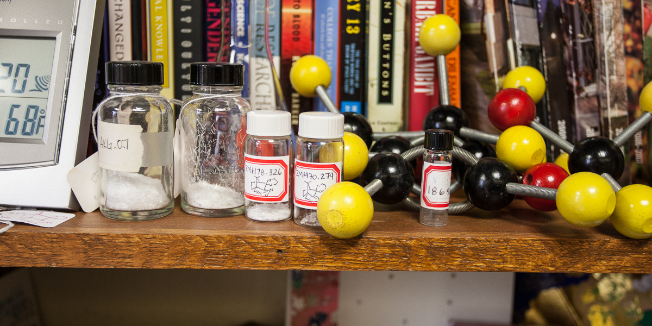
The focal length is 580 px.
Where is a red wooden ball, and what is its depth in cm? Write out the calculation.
Pixel: (545, 180)
Edges: (537, 209), (549, 163)
Size in pixels = √((549 - 537)² + (209 - 163)²) = 48 px
True size ≈ 2.8 cm
Depth = focal length · true size / size in pixels = 580 · 2.8 / 48 = 33.8 cm
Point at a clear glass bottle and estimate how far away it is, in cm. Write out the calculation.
Pixel: (135, 143)
Edges: (133, 61), (136, 219)
Size in pixels = √((136 - 133)² + (219 - 61)²) = 158 px
True size ≈ 9.0 cm
Depth = focal length · true size / size in pixels = 580 · 9.0 / 158 = 33.0 cm
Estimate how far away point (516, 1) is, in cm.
40.2
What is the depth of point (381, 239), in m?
0.31
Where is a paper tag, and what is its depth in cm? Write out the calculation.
Pixel: (178, 156)
Edges: (175, 198), (179, 118)
Size in pixels = √((179 - 175)² + (198 - 118)²) = 80 px
True size ≈ 4.8 cm
Depth = focal length · true size / size in pixels = 580 · 4.8 / 80 = 34.8 cm
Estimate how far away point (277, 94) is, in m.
0.40
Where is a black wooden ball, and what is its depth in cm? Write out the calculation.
Pixel: (489, 183)
Edges: (478, 207), (501, 160)
Size in pixels = √((501 - 478)² + (207 - 160)²) = 52 px
True size ≈ 3.0 cm
Depth = focal length · true size / size in pixels = 580 · 3.0 / 52 = 33.5 cm
